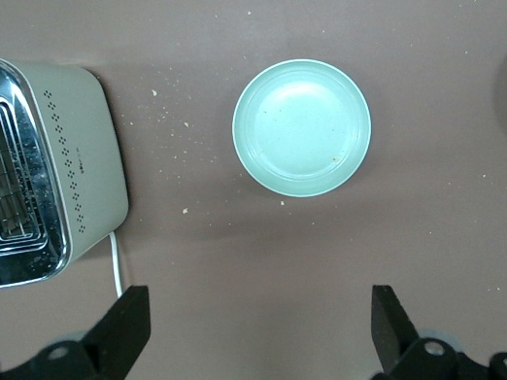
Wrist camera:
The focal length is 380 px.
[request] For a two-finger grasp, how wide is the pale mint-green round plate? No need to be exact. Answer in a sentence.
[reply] The width of the pale mint-green round plate is 20 centimetres.
